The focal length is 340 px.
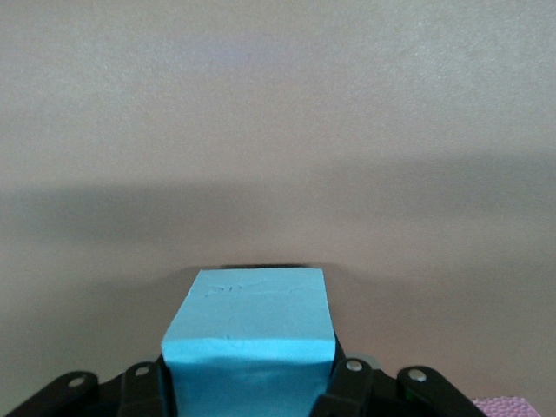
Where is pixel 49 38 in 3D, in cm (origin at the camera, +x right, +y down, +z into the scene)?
(-11.2, -8.3, 16.2)

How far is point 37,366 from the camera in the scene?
20.8 cm

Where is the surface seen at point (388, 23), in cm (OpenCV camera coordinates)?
(5.0, -8.6, 15.3)

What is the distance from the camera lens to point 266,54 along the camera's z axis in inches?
6.25

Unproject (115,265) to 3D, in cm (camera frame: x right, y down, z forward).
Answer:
(-9.3, 3.1, 18.9)

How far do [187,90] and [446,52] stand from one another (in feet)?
0.41

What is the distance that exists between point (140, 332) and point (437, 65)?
0.704ft

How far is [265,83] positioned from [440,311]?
0.15 meters

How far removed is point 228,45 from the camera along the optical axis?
0.520 ft

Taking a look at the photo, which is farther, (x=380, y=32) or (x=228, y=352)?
(x=380, y=32)

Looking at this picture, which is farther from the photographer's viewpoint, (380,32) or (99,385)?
(380,32)

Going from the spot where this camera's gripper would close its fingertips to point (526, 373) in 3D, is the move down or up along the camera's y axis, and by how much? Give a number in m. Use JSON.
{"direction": "down", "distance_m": 0.034}

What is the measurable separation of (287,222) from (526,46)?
13.8cm

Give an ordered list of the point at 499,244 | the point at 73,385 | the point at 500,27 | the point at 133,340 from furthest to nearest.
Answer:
the point at 133,340 → the point at 499,244 → the point at 500,27 → the point at 73,385

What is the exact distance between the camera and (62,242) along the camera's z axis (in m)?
0.19

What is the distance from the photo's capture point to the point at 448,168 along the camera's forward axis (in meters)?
0.17

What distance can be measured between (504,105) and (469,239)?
2.66 inches

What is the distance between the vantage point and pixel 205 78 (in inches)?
6.41

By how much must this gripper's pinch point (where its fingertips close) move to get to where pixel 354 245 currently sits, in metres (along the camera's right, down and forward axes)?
(0.050, -0.041, 0.015)

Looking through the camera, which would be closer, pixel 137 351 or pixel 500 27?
pixel 500 27

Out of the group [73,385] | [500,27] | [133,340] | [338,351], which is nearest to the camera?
[73,385]

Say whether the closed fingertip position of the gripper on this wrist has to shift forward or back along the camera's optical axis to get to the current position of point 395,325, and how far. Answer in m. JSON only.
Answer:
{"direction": "forward", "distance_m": 0.025}

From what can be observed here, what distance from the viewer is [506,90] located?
0.16 meters

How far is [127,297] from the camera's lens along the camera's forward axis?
7.61 inches

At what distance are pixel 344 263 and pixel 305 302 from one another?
2.16 inches

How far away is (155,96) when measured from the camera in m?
0.17

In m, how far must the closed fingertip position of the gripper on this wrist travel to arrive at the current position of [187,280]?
0.05
